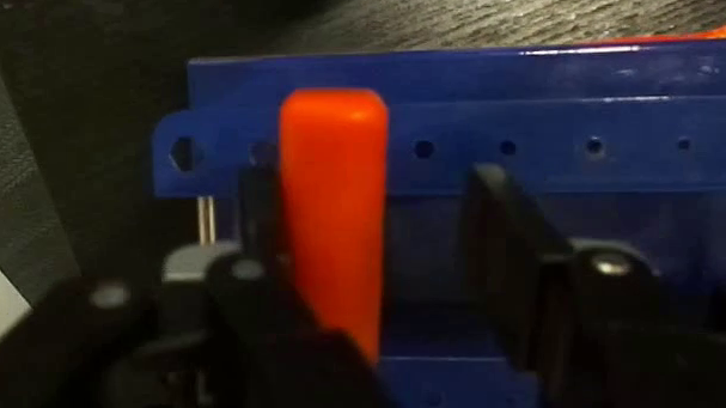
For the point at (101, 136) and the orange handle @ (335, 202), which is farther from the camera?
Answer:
the point at (101, 136)
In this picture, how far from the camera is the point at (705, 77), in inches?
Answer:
7.7 inches
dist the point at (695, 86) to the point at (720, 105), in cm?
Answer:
1.5 centimeters
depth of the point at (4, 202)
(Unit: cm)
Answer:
140.7 centimeters
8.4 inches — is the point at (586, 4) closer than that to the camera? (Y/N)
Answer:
N
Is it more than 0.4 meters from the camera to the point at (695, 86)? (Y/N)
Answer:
N
